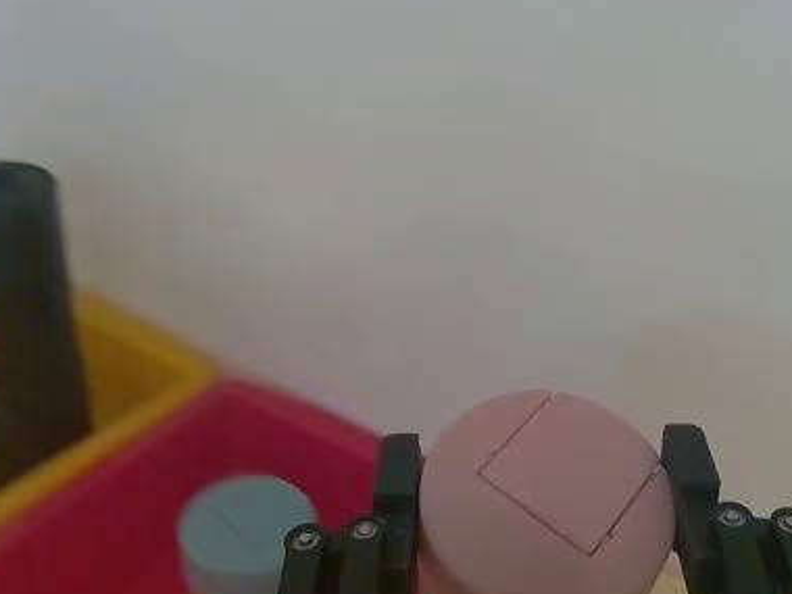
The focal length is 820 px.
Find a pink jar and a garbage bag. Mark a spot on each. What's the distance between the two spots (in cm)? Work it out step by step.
Pink jar: pixel (538, 528), depth ≈ 15.5 cm
Garbage bag: pixel (17, 340), depth ≈ 35.7 cm
Offset across the image ≈ 22.3 cm
Depth offset = 35.7 - 15.5 = 20.2 cm
Total distance = sqrt(offset across the image^2 + depth offset^2) = sqrt(22.3^2 + 20.2^2) = 30.1 cm
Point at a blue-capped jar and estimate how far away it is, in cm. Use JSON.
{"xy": [246, 570], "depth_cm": 29.1}
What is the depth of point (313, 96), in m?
0.325
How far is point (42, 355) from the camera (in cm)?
36.6
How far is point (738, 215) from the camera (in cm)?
26.6
